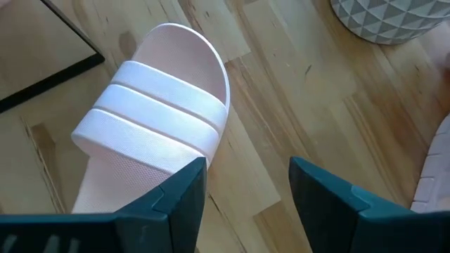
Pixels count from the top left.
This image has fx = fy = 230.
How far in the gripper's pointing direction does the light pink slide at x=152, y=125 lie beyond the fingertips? 5.3 centimeters
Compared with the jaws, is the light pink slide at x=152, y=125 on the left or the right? left
